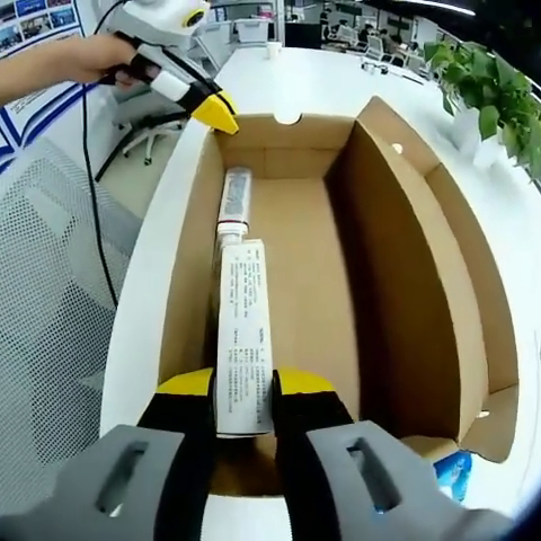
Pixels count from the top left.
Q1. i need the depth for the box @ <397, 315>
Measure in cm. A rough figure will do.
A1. 15 centimeters

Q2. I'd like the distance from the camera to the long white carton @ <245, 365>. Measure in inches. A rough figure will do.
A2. 4 inches

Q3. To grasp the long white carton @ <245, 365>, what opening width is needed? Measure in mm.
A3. 27 millimeters

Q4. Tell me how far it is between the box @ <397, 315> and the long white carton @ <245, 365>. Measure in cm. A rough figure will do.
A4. 12 centimeters

